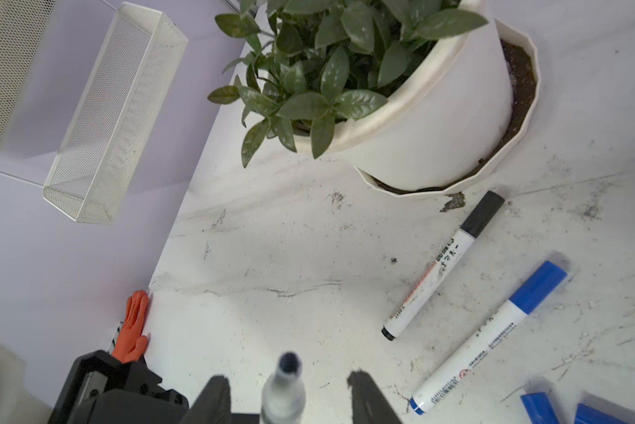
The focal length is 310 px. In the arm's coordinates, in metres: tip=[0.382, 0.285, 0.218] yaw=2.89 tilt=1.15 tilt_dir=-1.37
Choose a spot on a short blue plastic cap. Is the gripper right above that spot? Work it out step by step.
Short blue plastic cap: pixel (542, 283)
Going straight down, the gripper lands at: (473, 388)
Error right in the image ~ 0.060 m
Error up in the image ~ 0.055 m
Image right, in the arm's axes = (cos(yaw), sin(yaw)) = (cos(2.89), sin(2.89)) = (-0.969, 0.249)
Image up, in the arm's axes = (-sin(yaw), cos(yaw)) = (-0.249, -0.969)
Move = error right * image right + error up * image up = 0.060 * (-0.969, 0.249) + 0.055 * (-0.249, -0.969) = (-0.072, -0.038) m
Target = tip + move = (0.382, 0.285) + (-0.072, -0.038) = (0.310, 0.247) m
Length of the move = sqrt((-0.072)**2 + (-0.038)**2) = 0.081 m
Lined up (within 0.02 m)? 0.081 >= 0.02, so no
